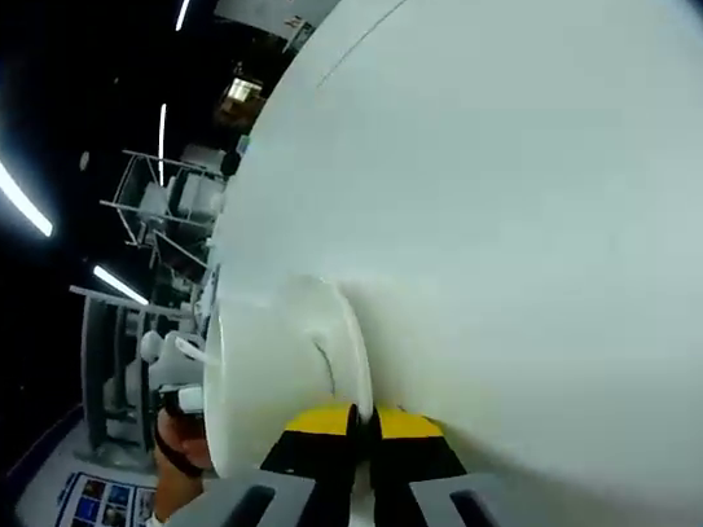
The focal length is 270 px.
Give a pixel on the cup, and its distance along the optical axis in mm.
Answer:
[259, 378], 112 mm

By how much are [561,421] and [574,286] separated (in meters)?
0.044

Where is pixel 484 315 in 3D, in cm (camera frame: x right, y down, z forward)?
(5.0, 1.9, 9.2)

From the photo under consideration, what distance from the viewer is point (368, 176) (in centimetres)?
18.0

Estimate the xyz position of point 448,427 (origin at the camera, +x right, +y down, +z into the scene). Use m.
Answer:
(0.039, 0.066, 0.091)

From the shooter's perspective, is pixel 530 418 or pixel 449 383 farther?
pixel 449 383

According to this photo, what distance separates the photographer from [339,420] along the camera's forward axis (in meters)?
0.092

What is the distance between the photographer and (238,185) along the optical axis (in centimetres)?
87.4

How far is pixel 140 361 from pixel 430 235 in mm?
2432

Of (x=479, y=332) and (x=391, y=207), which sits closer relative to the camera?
(x=479, y=332)

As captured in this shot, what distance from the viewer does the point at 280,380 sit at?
11.7cm

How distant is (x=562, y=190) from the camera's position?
7.3cm

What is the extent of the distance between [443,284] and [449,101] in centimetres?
10.3

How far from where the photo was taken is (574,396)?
56 mm

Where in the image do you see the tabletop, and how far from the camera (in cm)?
[563, 223], 7.2 cm

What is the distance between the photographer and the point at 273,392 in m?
0.111

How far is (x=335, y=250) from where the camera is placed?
19.5cm

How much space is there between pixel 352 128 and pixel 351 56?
0.166 m

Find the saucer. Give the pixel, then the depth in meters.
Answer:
[346, 352], 0.129 meters
